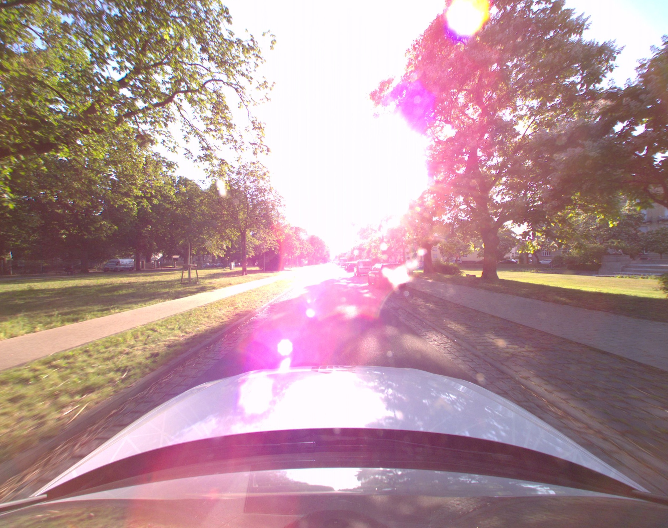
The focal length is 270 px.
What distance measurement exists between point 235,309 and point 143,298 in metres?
4.17

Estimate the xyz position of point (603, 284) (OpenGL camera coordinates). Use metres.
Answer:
(22.70, -1.68, -23.55)

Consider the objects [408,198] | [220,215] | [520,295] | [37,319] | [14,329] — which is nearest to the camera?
[14,329]

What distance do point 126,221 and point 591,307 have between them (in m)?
33.7

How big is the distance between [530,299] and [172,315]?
1152cm

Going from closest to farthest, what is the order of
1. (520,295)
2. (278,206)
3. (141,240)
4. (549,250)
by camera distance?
(520,295) → (278,206) → (141,240) → (549,250)

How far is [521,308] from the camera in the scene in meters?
8.24

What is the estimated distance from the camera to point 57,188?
370 inches

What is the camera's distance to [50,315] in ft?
22.6

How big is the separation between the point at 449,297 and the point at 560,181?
5200 mm

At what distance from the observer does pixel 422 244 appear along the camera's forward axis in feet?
78.2

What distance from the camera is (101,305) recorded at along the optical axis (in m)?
8.52

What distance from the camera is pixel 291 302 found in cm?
1113

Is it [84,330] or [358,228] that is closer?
[84,330]

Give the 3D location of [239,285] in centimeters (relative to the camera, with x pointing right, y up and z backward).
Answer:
(-606, -133, -1746)

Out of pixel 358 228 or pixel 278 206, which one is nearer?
pixel 278 206

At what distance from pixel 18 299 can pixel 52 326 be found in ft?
21.8

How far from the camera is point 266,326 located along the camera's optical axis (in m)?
6.79

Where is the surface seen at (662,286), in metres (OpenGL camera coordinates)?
(10.10, -0.69, -8.65)

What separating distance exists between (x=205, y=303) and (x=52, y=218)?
3521cm

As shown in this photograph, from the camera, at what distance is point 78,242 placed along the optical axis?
32.5 m

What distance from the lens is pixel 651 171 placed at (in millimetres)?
9115

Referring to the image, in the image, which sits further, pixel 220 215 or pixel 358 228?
pixel 358 228
